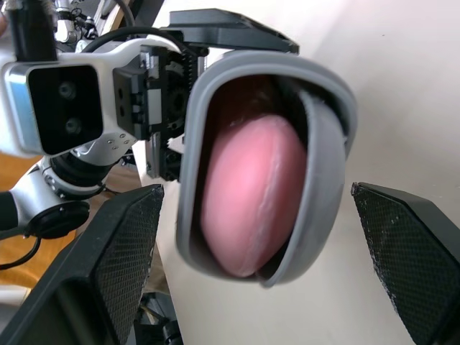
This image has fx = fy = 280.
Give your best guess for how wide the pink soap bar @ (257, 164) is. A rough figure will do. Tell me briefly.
About 1 inch across.
